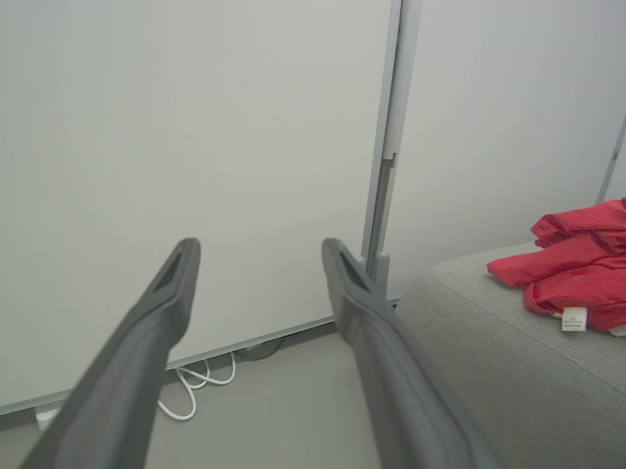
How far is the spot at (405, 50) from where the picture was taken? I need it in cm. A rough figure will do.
70 cm, roughly.
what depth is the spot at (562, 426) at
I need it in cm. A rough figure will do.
It's roughly 38 cm from the lens.
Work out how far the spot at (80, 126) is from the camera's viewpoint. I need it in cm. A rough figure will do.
I'd say 44 cm.
